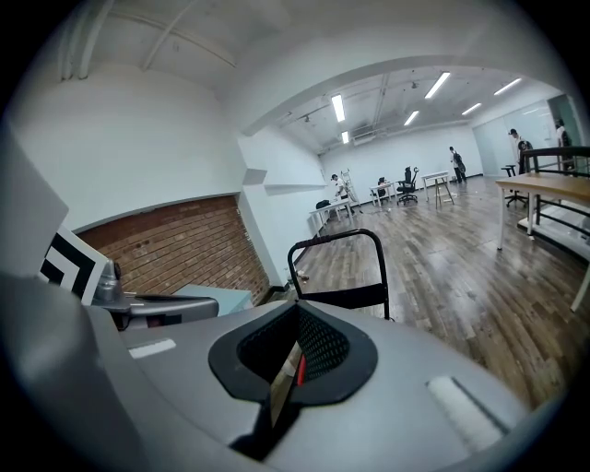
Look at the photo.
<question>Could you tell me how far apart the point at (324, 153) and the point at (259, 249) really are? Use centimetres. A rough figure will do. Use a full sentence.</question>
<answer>The actual distance between the point at (324, 153) and the point at (259, 249) is close to 559 centimetres.</answer>
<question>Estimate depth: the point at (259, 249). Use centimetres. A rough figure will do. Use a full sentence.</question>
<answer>Along the camera's viewing axis, the point at (259, 249) is 169 centimetres out.</answer>
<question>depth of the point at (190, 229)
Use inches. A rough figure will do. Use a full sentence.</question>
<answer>Looking through the camera, the point at (190, 229) is about 42 inches away.</answer>
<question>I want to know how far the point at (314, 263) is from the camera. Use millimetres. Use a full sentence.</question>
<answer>From the lens, the point at (314, 263) is about 2295 millimetres away.</answer>
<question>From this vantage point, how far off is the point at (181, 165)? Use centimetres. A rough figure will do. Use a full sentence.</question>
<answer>The distance between the lens and the point at (181, 165) is 92 centimetres.</answer>
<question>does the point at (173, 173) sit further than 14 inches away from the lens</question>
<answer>yes</answer>
